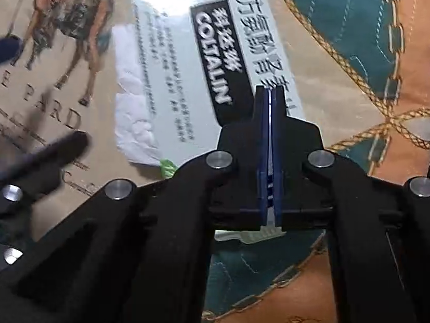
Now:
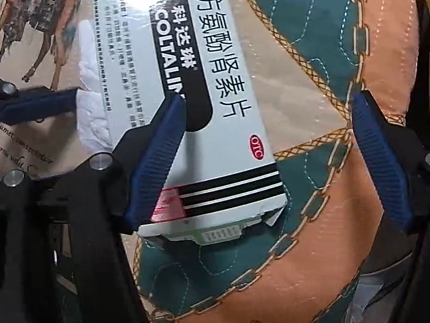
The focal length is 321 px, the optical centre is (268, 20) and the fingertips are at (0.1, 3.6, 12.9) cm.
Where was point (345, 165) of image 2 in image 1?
[384, 159]
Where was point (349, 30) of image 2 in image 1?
[384, 29]
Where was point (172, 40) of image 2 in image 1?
[216, 44]
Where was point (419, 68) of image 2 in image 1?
out of view
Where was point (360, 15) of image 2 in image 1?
[394, 14]
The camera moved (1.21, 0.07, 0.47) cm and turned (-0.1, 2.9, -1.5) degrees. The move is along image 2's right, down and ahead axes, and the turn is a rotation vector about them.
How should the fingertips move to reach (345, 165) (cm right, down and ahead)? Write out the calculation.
Match in image 1: (384, 159)
Lens distortion: too large to triangulate
Depth ~ 14.2 cm
Right of the camera ~ 3.7 cm
Down from the camera ~ 7.1 cm
Offset = (right, down, depth) - fingertips = (3.7, 7.1, 14.2) - (0.1, 3.6, 12.9) = (3.6, 3.5, 1.3) cm
Would closing now pinch that exact spot? no
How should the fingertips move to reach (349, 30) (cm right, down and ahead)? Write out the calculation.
Match in image 1: (384, 29)
Lens distortion: too large to triangulate
Depth ~ 16.2 cm
Right of the camera = (x - centre x) * depth / focal length = (349 - 268) * 16.2 / 321 = 4.1 cm
Down from the camera = (y - centre y) * depth / focal length = (30 - 20) * 16.2 / 321 = 0.5 cm
Offset = (right, down, depth) - fingertips = (4.1, 0.5, 16.2) - (0.1, 3.6, 12.9) = (4.0, -3.1, 3.3) cm
Would closing now pinch that exact spot? no
